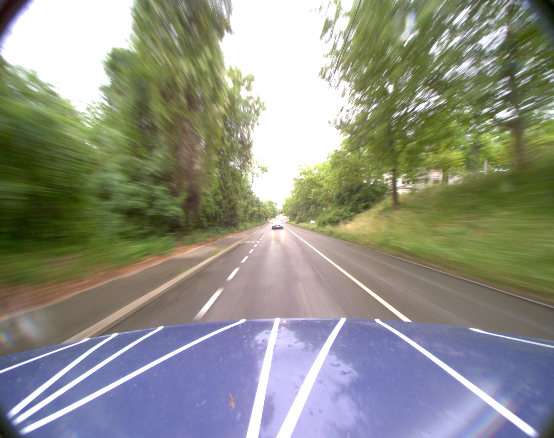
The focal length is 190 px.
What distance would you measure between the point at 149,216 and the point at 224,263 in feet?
11.3

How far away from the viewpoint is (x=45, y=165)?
3.91 meters

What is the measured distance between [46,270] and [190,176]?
5799mm

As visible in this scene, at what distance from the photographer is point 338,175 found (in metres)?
22.6

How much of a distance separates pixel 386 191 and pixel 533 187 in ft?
48.9

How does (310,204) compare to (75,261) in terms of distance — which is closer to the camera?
(75,261)

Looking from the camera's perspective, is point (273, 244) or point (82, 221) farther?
point (273, 244)

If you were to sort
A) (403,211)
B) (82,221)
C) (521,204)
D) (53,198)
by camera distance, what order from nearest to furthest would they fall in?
(53,198)
(82,221)
(521,204)
(403,211)

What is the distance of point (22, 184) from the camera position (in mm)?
3919

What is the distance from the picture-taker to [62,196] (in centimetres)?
460

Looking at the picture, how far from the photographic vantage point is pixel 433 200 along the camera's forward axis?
12.6m

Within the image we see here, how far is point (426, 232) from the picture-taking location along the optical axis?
31.2ft

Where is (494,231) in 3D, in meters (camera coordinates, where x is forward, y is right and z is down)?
(6.68, 7.44, 0.36)

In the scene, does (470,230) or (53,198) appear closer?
(53,198)

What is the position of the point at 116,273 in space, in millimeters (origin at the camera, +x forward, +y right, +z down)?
(5460, -4525, 1458)

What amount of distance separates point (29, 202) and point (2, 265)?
1340 mm

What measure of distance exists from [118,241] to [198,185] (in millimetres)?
4026

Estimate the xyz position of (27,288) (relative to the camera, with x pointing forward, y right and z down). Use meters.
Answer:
(3.65, -4.70, 1.27)

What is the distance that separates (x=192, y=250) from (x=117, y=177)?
171 inches

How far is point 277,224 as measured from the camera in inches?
1206

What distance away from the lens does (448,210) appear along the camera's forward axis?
10583mm

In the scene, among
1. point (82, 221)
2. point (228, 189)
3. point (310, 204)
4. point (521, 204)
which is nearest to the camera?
point (82, 221)

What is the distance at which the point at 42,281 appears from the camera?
4.11 meters
